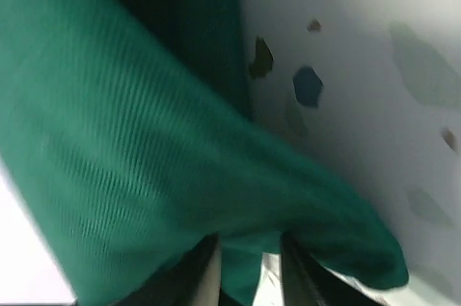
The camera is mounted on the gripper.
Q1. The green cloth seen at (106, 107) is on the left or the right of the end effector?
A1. Measured against the claw, the green cloth lies left.

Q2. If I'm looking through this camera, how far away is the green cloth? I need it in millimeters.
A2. The depth of the green cloth is 100 millimeters.

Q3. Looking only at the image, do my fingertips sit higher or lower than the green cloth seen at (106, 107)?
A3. The fingertips are lower in the image.

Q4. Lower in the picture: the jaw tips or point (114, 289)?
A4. Point (114, 289) is lower in the picture.

